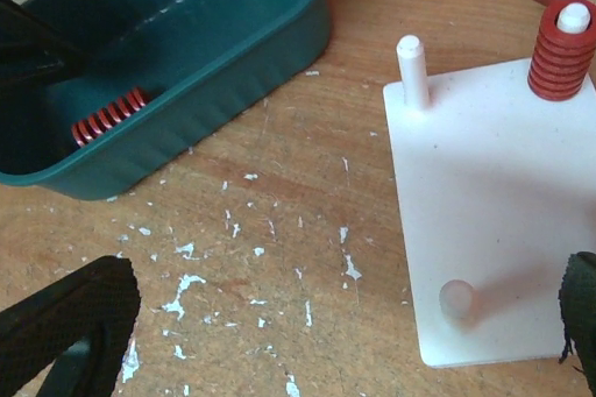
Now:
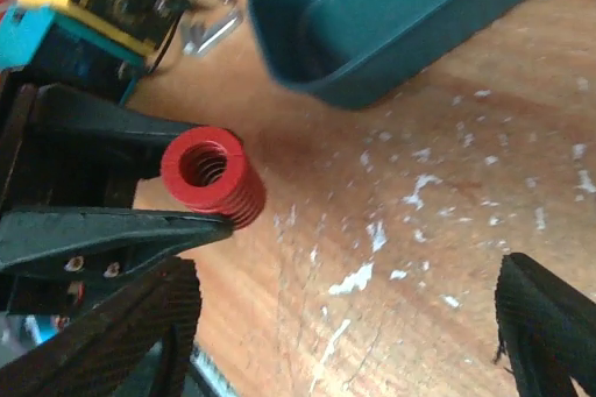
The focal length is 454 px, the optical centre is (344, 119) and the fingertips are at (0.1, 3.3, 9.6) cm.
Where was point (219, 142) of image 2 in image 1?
out of view
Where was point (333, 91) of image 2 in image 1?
[70, 182]
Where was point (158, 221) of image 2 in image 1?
out of view
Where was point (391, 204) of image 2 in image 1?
[148, 316]
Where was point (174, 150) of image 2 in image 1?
out of view
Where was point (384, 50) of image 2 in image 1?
[125, 135]
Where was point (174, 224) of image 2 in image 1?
out of view
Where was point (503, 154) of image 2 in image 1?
[271, 243]
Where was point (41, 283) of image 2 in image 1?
out of view
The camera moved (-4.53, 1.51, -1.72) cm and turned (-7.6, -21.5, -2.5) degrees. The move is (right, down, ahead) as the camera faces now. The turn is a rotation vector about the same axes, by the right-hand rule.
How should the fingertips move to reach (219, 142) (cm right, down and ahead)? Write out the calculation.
In image 1: out of view, so can't triangulate
Estimated depth ≈ 16.3 cm
Right of the camera = (x − centre x) × depth / focal length = (219 − 344) × 16.3 / 454 = -4.5 cm
Down from the camera = (y − centre y) × depth / focal length = (142 − 119) × 16.3 / 454 = 0.8 cm
Offset = (right, down, depth) − fingertips = (-4.5, 0.8, 16.3) − (0.1, 3.3, 9.6) = (-4.6, -2.5, 6.7) cm
Would the fingertips close on that exact spot? no
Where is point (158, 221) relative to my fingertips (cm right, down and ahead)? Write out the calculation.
In image 1: out of view, so can't triangulate
Estimated depth ≈ 16.3 cm
Right of the camera = (x − centre x) × depth / focal length = (158 − 344) × 16.3 / 454 = -6.7 cm
Down from the camera = (y − centre y) × depth / focal length = (221 − 119) × 16.3 / 454 = 3.7 cm
Offset = (right, down, depth) − fingertips = (-6.7, 3.7, 16.3) − (0.1, 3.3, 9.6) = (-6.8, 0.4, 6.7) cm
Would the fingertips close on that exact spot? no
